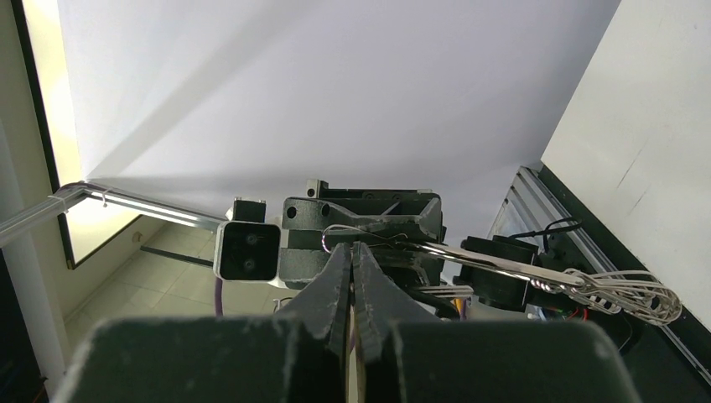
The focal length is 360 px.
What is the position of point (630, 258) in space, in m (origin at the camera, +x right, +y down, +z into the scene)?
(0.292, 0.057, 0.381)

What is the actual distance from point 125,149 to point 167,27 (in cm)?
29.5

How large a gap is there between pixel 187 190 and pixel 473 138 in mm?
630

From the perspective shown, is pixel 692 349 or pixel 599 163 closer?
pixel 692 349

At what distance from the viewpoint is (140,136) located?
0.768 metres

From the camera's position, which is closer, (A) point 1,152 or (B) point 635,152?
(B) point 635,152

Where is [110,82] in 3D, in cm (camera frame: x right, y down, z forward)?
(-49.0, -24.3, 71.4)

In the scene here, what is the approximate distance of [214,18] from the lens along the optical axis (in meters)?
0.629

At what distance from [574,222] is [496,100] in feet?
0.865

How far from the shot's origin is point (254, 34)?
0.635 metres

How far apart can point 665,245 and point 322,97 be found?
0.547 meters

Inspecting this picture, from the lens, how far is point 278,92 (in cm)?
68.4

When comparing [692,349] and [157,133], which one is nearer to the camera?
[692,349]

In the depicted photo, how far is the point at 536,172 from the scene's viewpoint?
2.256 ft

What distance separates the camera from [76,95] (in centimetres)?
73.7

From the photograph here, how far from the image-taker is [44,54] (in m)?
1.881

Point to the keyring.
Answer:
(330,230)

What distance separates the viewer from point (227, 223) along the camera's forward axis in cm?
25.2
